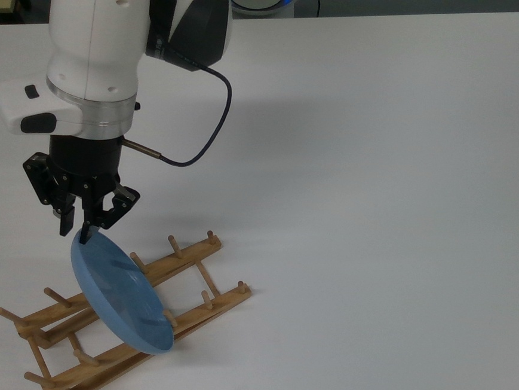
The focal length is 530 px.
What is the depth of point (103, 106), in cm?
52.4
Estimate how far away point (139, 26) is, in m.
0.492
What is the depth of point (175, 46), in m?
0.574
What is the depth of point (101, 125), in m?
0.538
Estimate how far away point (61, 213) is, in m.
0.651
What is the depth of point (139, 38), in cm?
50.2
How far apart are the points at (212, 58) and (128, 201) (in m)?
0.192
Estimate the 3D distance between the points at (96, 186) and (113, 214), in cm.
3.9
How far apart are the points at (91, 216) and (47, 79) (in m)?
0.181
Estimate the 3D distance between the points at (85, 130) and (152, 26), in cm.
12.9
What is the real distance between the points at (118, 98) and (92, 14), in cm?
9.2
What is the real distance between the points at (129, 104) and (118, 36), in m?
0.085
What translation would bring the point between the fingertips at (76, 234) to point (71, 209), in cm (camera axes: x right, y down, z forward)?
0.2, -3.3, -1.8
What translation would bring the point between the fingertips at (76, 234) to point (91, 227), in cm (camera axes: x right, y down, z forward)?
2.8, -1.0, -2.3
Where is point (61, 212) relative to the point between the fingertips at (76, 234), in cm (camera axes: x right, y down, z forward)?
-0.2, -2.9, -3.6
